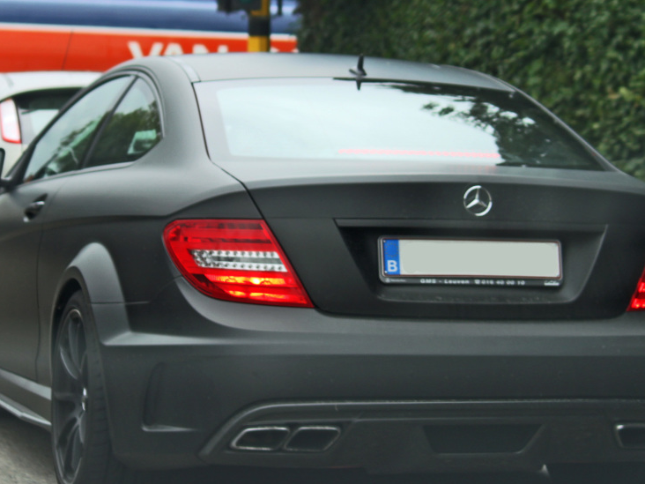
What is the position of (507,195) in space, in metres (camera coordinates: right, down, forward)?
(0.53, -0.13, 4.65)

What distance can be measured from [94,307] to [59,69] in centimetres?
2078

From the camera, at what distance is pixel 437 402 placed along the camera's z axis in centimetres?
446

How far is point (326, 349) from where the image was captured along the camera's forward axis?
443 cm

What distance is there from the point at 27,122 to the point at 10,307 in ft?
14.3

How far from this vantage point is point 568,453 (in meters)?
4.63

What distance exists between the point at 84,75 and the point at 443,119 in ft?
18.9

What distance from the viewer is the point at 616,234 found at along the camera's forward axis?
475 cm

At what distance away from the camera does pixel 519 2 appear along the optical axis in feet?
50.5

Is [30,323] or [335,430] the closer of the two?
[335,430]

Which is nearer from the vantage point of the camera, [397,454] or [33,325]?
[397,454]

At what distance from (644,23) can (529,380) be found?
905 centimetres

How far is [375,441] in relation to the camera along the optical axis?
14.6 ft

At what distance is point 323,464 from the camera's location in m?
4.47

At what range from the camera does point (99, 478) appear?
497 centimetres

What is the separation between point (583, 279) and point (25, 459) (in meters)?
2.40

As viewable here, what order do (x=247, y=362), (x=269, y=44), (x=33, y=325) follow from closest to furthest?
(x=247, y=362)
(x=33, y=325)
(x=269, y=44)

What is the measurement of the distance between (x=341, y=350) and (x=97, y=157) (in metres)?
1.58

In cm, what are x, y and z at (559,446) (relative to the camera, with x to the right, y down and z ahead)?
(68, 59, 461)

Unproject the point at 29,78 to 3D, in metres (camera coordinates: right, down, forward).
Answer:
(-1.89, -1.05, 10.53)

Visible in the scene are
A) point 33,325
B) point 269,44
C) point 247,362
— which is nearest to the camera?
point 247,362

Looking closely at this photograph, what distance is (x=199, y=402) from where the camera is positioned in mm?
4481
